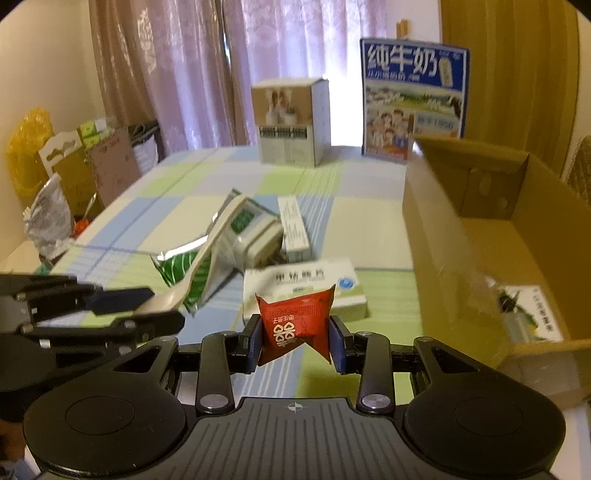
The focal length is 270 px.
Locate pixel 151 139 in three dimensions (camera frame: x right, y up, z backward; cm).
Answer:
(-81.9, 67.7, -134.4)

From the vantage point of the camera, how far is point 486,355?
0.350ft

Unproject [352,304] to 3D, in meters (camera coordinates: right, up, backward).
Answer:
(0.056, -0.046, -0.258)

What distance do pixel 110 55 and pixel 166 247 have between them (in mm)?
1834

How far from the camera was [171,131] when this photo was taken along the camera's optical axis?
146.5 cm

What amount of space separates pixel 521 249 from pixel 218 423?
0.45 m

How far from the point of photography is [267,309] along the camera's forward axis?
0.447 feet

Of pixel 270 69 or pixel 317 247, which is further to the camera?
pixel 270 69

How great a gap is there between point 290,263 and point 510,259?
30.8 cm

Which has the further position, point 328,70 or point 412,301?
point 328,70

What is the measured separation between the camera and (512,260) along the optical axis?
300 mm

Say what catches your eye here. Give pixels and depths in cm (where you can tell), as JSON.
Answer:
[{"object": "spoon", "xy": [192, 273]}, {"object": "slim box", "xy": [294, 229], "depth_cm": 32.9}, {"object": "open cardboard box", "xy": [491, 236], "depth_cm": 34.0}, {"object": "red candy packet", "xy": [292, 325], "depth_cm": 13.0}]

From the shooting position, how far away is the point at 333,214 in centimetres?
41.7

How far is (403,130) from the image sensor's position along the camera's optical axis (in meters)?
0.51

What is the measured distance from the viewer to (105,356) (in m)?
0.10

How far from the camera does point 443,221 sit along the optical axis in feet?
0.63

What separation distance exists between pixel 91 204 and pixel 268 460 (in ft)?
4.27

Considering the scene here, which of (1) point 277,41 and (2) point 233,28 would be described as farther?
(1) point 277,41
